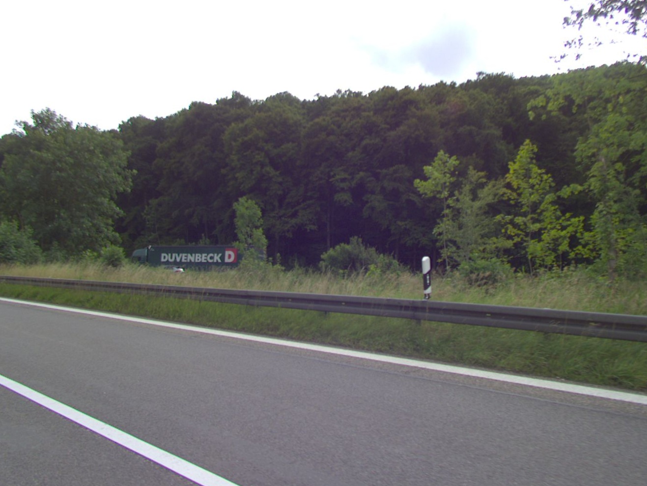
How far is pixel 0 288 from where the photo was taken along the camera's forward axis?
19315 millimetres

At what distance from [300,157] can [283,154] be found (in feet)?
11.6

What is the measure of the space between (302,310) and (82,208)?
3279 centimetres

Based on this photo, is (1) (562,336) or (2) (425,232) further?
(2) (425,232)

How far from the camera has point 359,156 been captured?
7502cm

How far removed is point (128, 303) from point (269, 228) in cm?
6692

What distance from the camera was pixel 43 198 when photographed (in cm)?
3594

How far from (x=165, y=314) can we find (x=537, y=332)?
8.08 metres

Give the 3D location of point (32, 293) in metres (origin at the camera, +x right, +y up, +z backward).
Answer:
(-9.92, -1.68, -16.71)

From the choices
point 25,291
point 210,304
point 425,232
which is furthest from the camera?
point 425,232

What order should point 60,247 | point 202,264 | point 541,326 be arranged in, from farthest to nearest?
point 202,264, point 60,247, point 541,326

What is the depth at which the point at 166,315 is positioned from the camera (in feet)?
37.4

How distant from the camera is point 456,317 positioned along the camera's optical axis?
7.18 meters

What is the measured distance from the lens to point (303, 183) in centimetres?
7801

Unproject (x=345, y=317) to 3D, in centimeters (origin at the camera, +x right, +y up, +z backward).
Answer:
(41, -132, -899)

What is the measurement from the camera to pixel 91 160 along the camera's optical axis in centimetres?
3419

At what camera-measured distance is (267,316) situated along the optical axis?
960 cm

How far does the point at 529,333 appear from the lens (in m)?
6.94

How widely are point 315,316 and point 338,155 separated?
68.8m

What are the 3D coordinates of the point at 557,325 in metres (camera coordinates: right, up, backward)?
(2.98, -1.02, -6.24)

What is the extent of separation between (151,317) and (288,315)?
155 inches

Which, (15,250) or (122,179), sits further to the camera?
(122,179)
